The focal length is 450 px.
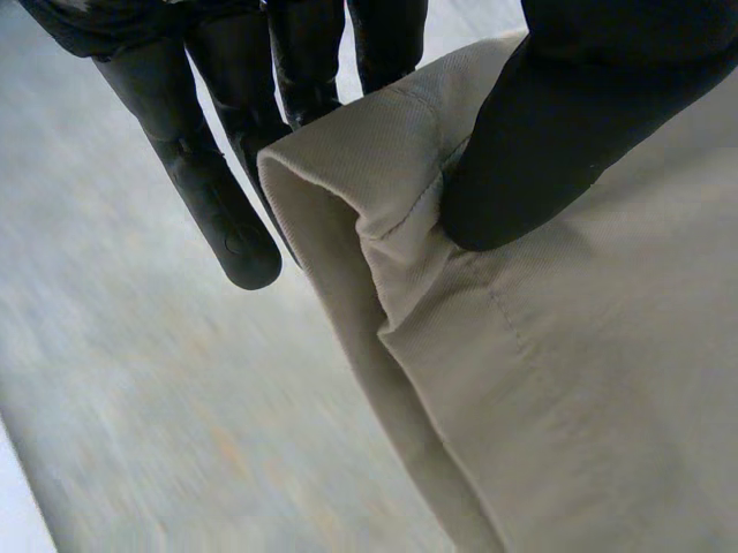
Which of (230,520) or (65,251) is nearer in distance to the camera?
(230,520)

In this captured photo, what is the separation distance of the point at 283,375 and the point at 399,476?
19.9 cm

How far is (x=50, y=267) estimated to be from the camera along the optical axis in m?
0.72

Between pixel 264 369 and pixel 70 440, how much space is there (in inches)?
11.03

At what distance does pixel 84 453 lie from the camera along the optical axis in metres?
0.60

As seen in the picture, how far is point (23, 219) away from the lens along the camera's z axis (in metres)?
0.76

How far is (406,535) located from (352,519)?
0.06 meters

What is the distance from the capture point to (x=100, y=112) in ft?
2.75

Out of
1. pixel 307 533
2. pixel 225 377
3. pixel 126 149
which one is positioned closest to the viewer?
pixel 307 533

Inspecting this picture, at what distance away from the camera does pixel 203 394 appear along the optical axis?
612 millimetres

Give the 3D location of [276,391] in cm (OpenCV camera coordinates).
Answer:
(-12.5, 14.7, 60.1)

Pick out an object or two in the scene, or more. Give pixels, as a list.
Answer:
- shorts (577,381)

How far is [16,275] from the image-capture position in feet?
2.37

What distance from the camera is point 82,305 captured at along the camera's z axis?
68.7 cm

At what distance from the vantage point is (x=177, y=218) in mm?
729

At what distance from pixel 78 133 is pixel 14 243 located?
0.746 feet

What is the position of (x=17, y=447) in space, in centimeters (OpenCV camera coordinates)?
(-48.2, 22.9, 61.4)

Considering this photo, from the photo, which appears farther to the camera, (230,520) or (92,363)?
(92,363)
